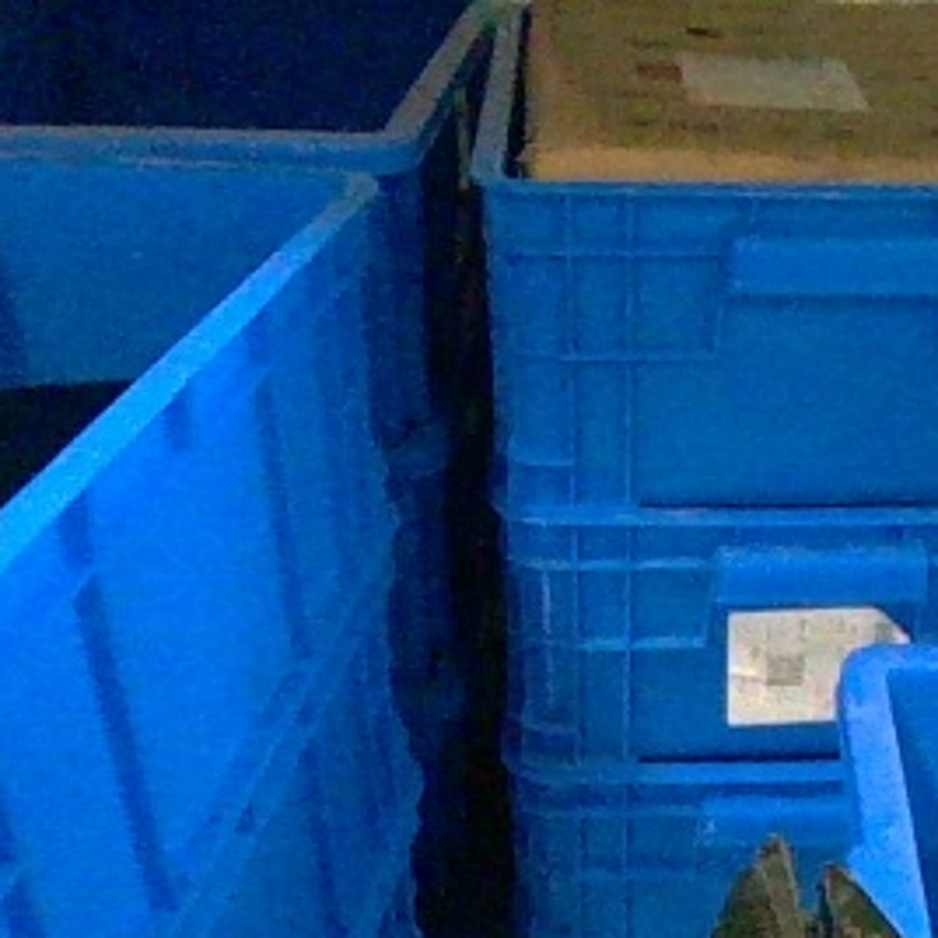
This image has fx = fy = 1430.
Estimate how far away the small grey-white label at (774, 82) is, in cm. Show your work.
Physical span: about 9.3 cm
Edge pixels: (683, 79), (854, 86)
Span in pixels = sqrt((854 - 683)^2 + (86 - 79)^2) = 171 px
Depth = focal length * physical span / span in pixels = 1430 * 9.3 / 171 = 77.8 cm
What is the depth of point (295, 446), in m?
0.530
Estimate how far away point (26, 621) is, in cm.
34.6
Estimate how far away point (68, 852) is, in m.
0.379
